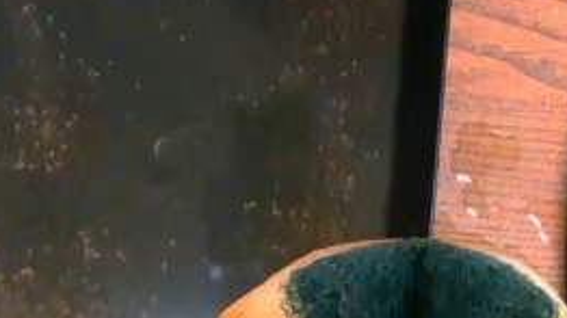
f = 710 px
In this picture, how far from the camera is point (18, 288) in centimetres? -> 26.8 cm
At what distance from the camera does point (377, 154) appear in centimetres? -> 26.7 cm
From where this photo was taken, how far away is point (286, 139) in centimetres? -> 26.7 cm
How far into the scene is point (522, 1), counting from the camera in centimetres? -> 26.9 cm
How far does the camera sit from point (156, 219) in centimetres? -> 26.7 cm
